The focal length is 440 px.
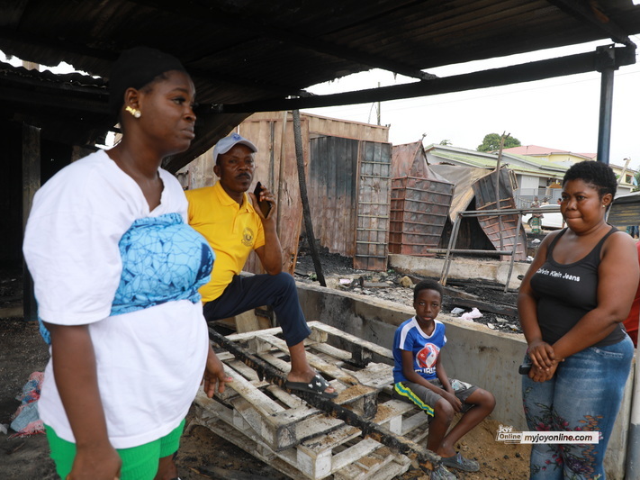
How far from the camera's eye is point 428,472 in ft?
7.33

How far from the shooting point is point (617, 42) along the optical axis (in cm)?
219

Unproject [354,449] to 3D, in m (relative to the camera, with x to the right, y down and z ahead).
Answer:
(0.21, 1.28, 2.67)

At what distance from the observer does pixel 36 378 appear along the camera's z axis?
356cm

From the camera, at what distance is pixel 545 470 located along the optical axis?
2.24 meters

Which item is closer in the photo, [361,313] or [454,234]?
[361,313]

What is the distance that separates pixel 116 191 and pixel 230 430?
2480 millimetres

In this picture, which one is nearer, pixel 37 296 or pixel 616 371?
pixel 37 296

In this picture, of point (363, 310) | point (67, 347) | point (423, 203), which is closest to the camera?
point (67, 347)

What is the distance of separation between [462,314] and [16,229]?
8.23 metres

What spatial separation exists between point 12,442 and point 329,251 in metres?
8.95

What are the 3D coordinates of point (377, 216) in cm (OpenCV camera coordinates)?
(147, -60, 1112)

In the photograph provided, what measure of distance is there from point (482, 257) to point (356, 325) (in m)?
9.93

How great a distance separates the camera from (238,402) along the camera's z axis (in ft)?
9.53

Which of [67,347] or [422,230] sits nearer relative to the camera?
[67,347]

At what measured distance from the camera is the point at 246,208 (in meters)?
2.81

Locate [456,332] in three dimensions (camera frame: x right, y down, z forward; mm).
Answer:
(1199, 812, 3817)

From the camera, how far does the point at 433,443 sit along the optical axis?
292 cm

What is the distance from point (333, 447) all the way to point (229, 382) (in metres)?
0.80

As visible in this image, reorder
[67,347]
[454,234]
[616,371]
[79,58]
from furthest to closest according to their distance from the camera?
[454,234] → [79,58] → [616,371] → [67,347]

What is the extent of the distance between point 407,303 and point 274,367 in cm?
419

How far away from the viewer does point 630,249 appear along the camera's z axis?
199 centimetres

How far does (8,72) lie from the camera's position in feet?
13.7
